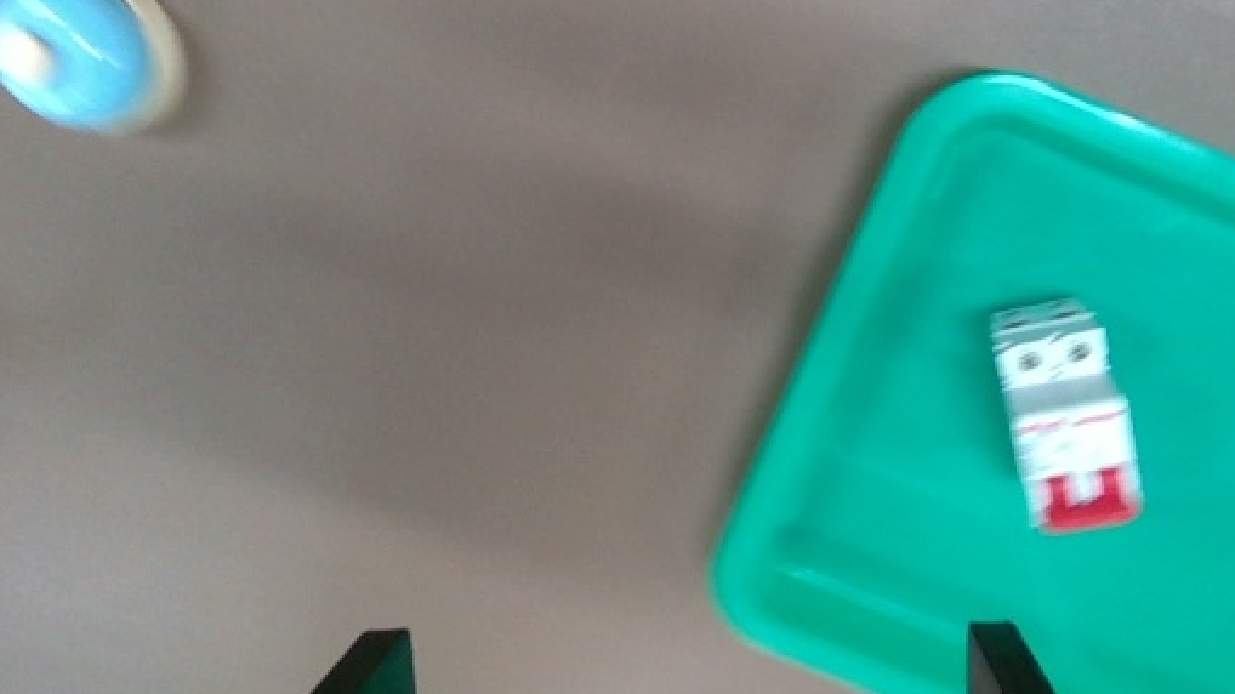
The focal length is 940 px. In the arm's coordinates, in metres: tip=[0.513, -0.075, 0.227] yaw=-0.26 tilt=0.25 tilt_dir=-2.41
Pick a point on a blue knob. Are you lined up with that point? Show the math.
Blue knob: pixel (76, 40)
Where the gripper would land: (799, 266)
Error right in the image ≈ -0.268 m
Error up in the image ≈ 0.093 m
Image right, in the arm's axes = (cos(yaw), sin(yaw)) = (cos(-0.26), sin(-0.26)) = (0.966, -0.257)
Image up, in the arm's axes = (-sin(yaw), cos(yaw)) = (0.257, 0.966)
Move = error right × image right + error up × image up = -0.268 × (0.966, -0.257) + 0.093 × (0.257, 0.966) = (-0.235, 0.159) m
New position = tip + move = (0.513, -0.075) + (-0.235, 0.159) = (0.278, 0.084) m
Length of the move = √((-0.235)² + 0.159²) = 0.284 m
Lined up (within 0.02 m)? 0.284 ≥ 0.02, so no
